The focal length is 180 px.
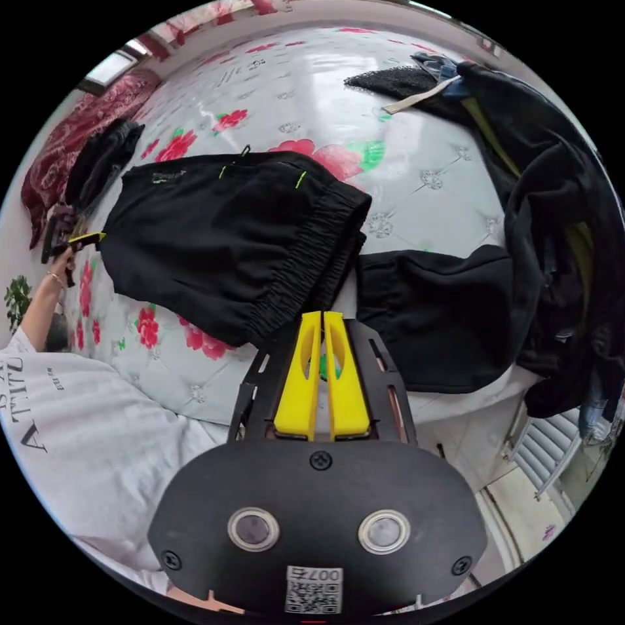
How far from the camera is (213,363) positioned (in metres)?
0.279

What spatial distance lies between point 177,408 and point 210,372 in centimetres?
15.2

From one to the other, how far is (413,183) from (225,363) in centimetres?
41.6

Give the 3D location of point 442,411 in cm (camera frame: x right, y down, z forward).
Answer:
(21.4, 16.0, 22.9)

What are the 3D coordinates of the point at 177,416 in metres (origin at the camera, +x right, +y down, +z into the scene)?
(-0.293, 0.220, 0.293)

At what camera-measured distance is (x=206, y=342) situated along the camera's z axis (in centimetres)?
28.1

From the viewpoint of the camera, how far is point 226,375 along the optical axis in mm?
275

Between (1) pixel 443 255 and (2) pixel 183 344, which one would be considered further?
(2) pixel 183 344

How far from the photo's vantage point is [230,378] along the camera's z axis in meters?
0.273

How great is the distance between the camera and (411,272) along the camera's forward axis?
0.207m

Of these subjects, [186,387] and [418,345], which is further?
[186,387]

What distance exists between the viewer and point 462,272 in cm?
18.8

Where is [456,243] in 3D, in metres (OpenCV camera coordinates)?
(0.214, -0.105, 0.212)

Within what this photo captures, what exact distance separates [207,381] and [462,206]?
20.64 inches

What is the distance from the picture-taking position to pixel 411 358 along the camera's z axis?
216 millimetres

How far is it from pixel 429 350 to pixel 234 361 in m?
0.289

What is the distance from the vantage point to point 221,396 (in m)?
0.278

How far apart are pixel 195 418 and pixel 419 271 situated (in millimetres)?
469

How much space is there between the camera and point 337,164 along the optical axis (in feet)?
0.767

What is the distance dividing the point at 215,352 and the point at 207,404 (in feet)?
0.363

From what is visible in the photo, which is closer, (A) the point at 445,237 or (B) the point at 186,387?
(A) the point at 445,237
